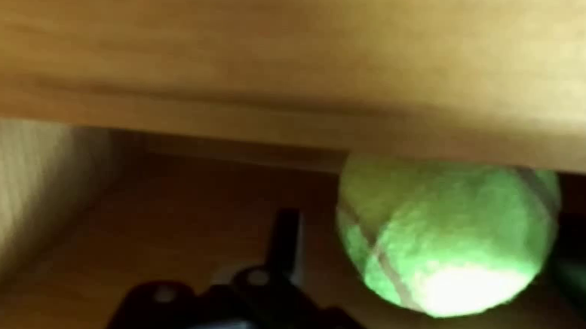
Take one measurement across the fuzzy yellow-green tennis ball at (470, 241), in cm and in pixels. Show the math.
Physical size ≈ 6.1 cm
Endpoints: (337, 230), (551, 248)
Size in the image = sqrt((551 - 337)^2 + (248 - 230)^2) = 215 px
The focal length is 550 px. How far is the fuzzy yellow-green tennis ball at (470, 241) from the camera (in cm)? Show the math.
Depth = focal length * physical size / size in the image = 550 * 6.1 / 215 = 15.6 cm
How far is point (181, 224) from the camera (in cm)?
22.4
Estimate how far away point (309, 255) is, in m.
0.213
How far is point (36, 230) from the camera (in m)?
0.188
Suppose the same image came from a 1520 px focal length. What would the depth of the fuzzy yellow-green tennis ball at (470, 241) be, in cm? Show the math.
Depth = focal length * physical size / size in the image = 1520 * 6.1 / 215 = 43.1 cm
